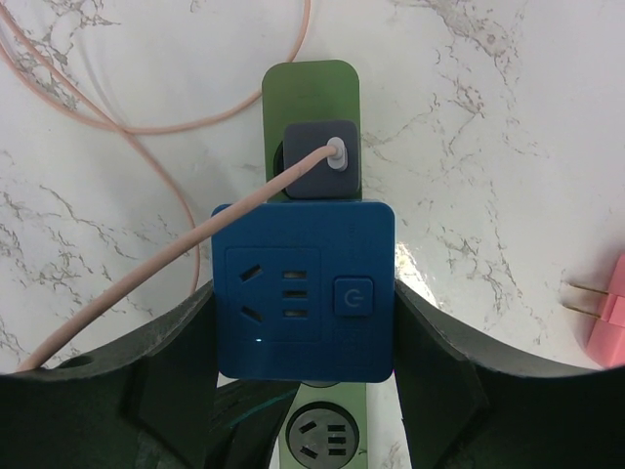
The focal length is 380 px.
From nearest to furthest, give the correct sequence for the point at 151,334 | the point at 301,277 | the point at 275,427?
the point at 151,334 → the point at 301,277 → the point at 275,427

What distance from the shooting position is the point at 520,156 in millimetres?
200

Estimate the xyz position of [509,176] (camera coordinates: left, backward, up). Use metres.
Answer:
(-0.105, -0.201, 0.031)

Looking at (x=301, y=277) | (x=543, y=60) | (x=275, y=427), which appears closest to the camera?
(x=301, y=277)

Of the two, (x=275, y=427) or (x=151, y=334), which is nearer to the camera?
(x=151, y=334)

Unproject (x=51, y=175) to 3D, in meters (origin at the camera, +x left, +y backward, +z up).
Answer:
(0.149, -0.218, 0.035)

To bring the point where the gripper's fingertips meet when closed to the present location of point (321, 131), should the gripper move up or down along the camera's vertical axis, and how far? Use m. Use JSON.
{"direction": "up", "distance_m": 0.061}

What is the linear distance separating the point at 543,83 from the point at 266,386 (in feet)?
0.667

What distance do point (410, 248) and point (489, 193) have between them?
0.167ft

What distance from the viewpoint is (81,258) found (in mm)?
221

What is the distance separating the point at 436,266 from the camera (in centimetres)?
20.8

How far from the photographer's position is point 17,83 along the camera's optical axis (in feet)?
0.701

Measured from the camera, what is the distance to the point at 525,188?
20.1 cm

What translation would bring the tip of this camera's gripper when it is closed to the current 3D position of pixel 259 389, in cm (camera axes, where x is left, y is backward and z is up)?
(2.0, -1.4, -4.5)

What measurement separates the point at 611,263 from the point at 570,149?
0.065 m

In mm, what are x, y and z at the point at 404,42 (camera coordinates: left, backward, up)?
(-49, -198, 101)

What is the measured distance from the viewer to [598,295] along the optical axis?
203 millimetres

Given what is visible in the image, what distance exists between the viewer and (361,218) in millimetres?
117

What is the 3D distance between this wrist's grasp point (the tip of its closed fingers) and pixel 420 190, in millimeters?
94

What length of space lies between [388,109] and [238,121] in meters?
0.081

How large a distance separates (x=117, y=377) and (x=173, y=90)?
7.18 inches

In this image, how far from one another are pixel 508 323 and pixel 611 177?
94 millimetres

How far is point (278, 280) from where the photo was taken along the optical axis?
0.122 meters

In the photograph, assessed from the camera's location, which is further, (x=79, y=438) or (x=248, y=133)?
(x=248, y=133)

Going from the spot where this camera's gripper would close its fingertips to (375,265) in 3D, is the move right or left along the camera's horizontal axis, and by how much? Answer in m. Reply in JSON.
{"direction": "right", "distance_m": 0.022}

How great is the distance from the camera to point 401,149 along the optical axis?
20.4 cm

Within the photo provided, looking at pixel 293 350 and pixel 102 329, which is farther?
pixel 102 329
